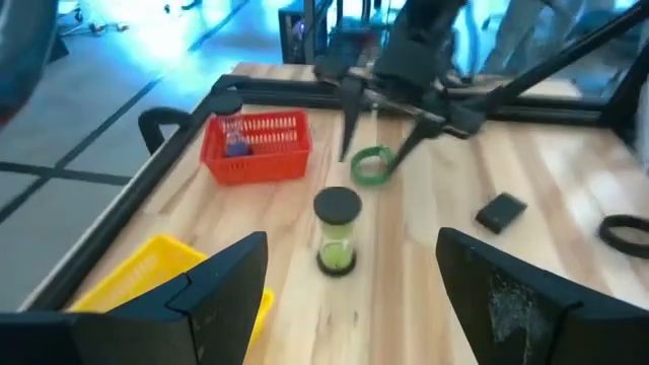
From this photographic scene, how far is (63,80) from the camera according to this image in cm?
269.0

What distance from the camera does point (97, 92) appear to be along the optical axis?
2.526m

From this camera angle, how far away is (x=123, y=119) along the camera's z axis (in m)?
2.244

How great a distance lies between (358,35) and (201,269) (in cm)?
297.5

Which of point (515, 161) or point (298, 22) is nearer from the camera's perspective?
point (515, 161)

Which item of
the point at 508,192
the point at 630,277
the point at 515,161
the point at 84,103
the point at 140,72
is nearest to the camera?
the point at 630,277

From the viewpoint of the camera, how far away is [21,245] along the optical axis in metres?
1.480

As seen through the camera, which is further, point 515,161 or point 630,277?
point 515,161

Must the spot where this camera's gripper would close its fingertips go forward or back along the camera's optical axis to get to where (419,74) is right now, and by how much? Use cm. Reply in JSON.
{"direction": "forward", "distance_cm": 17.1}

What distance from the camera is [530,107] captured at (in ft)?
1.965

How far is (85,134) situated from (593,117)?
2.569 m

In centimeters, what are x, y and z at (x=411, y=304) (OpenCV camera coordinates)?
(8.9, 12.6, 34.5)

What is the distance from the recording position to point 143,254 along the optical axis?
1.095 feet

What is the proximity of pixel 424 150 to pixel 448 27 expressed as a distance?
0.249 meters

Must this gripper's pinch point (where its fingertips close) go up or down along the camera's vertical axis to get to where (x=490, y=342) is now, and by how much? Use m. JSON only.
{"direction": "down", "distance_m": 0.019}

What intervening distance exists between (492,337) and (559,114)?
651 mm

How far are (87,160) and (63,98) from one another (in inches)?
37.35

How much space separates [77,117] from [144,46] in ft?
4.196

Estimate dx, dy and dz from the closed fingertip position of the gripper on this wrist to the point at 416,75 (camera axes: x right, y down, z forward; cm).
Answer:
(6.7, -11.4, 17.2)

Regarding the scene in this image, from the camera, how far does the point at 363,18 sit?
2.998 metres

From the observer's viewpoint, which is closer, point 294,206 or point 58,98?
point 294,206

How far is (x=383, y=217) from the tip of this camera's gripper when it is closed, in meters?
0.331

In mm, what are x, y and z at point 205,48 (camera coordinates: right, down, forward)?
(-1164, -1319, 3133)

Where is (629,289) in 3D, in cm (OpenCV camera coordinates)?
(32.7, 11.2, 35.2)

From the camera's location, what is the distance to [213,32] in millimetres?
3433

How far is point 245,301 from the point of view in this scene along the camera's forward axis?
8.4cm

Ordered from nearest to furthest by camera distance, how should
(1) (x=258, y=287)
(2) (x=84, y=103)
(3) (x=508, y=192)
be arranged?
1. (1) (x=258, y=287)
2. (3) (x=508, y=192)
3. (2) (x=84, y=103)
